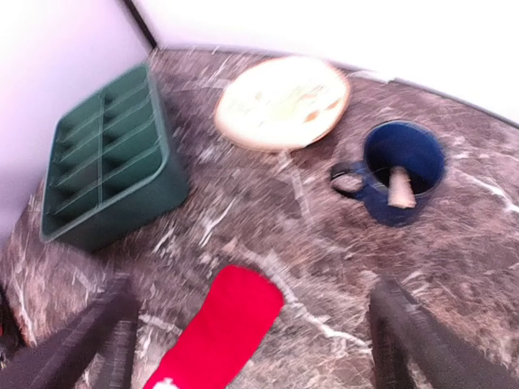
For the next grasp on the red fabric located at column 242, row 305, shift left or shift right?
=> That's left.
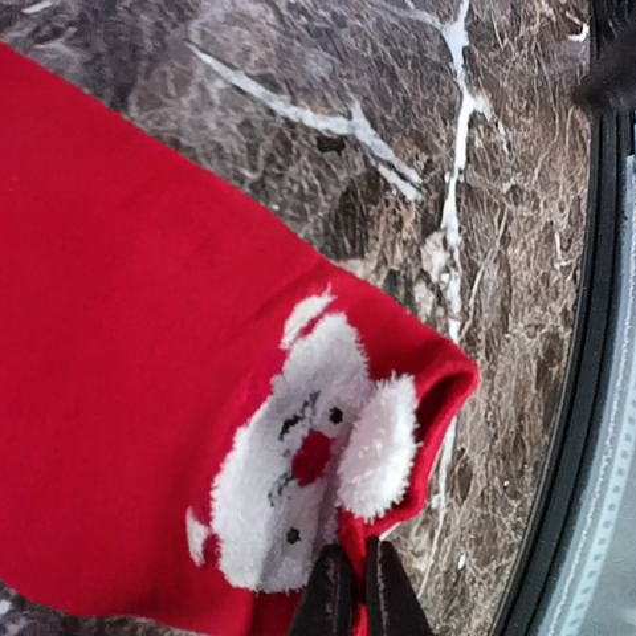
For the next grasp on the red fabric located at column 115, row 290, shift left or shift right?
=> That's left.
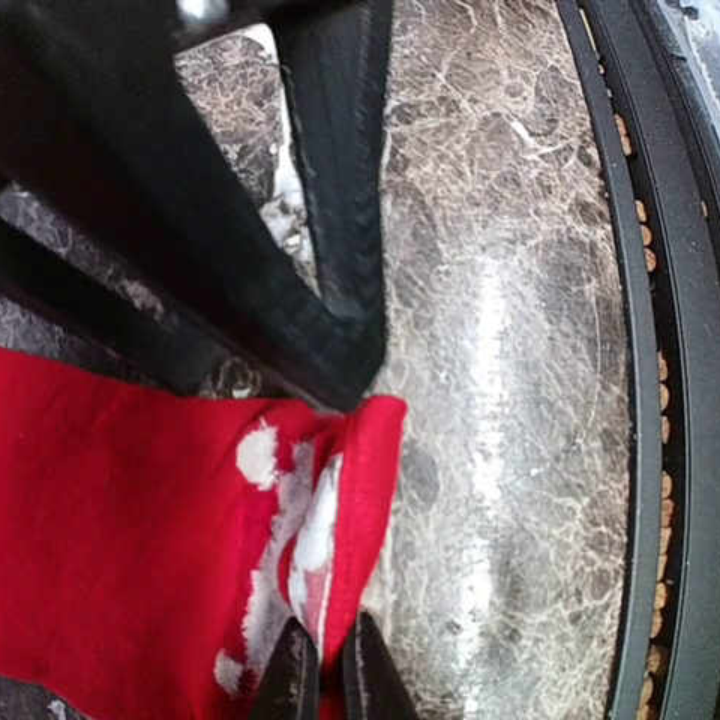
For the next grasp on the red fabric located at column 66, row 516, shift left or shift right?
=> That's left.
